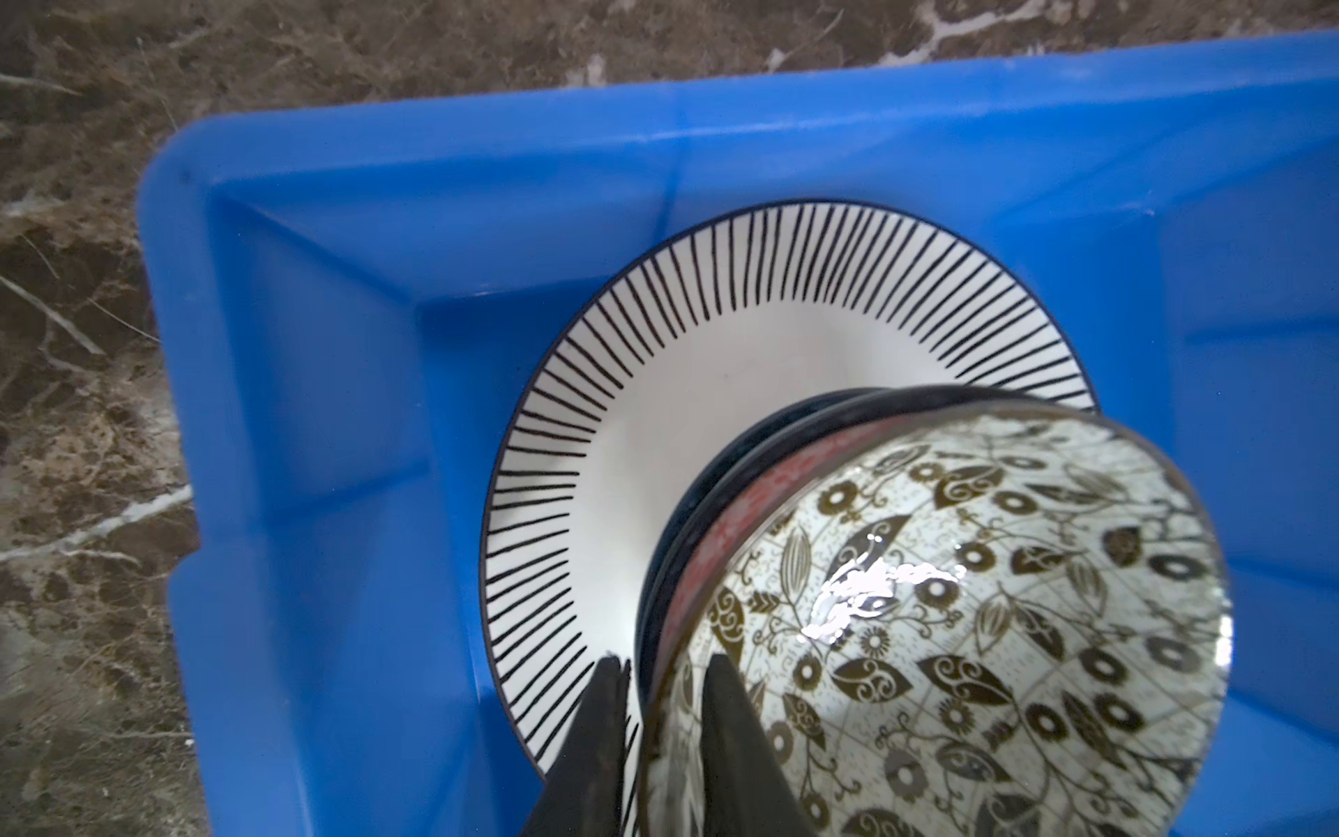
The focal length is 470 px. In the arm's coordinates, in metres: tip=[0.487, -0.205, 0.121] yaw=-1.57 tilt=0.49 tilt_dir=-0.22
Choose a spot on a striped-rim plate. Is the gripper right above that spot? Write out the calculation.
Striped-rim plate: at (653, 348)
Spot straight below the gripper: (659, 691)
Offset right in the image ≈ 0.005 m
Offset up in the image ≈ 0.073 m
Image right, in the arm's axes = (cos(yaw), sin(yaw)) = (cos(-1.57), sin(-1.57)) = (0.001, -1.000)
Image up, in the arm's axes = (-sin(yaw), cos(yaw)) = (1.000, 0.001)
Move = offset right · image right + offset up · image up = 0.005 · (0.001, -1.000) + 0.073 · (1.000, 0.001) = (0.073, -0.005) m
Target = tip + move = (0.487, -0.205) + (0.073, -0.005) = (0.560, -0.210) m
Length of the move = √(0.073² + (-0.005)²) = 0.073 m
Lined up (within 0.02 m)? 0.073 ≥ 0.02, so no
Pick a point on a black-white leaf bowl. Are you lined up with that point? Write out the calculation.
Black-white leaf bowl: at (978, 579)
Spot straight below the gripper: (659, 691)
Offset right in the image ≈ 0.088 m
Offset up in the image ≈ 0.012 m
Image right, in the arm's axes = (cos(yaw), sin(yaw)) = (cos(-1.57), sin(-1.57)) = (0.001, -1.000)
Image up, in the arm's axes = (-sin(yaw), cos(yaw)) = (1.000, 0.001)
Move = offset right · image right + offset up · image up = 0.088 · (0.001, -1.000) + 0.012 · (1.000, 0.001) = (0.012, -0.088) m
Target = tip + move = (0.487, -0.205) + (0.012, -0.088) = (0.499, -0.293) m
Length of the move = √(0.012² + (-0.088)²) = 0.089 m
Lined up (within 0.02 m)? 0.089 ≥ 0.02, so no
